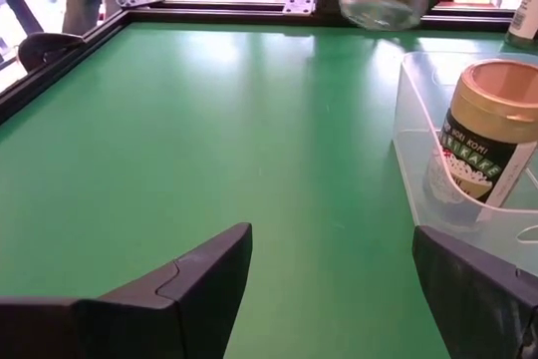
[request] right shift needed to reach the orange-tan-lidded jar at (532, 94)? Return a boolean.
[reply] true
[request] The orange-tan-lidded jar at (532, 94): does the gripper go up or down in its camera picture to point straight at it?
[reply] Shift up, then it points at the orange-tan-lidded jar at (532, 94).
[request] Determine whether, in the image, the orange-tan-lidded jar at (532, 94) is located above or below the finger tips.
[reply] In the image, the orange-tan-lidded jar at (532, 94) is above the finger tips.
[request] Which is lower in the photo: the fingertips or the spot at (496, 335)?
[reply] The spot at (496, 335) is lower in the photo.
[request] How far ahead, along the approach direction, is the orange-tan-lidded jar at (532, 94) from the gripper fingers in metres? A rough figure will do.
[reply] Close to 0.10 m.
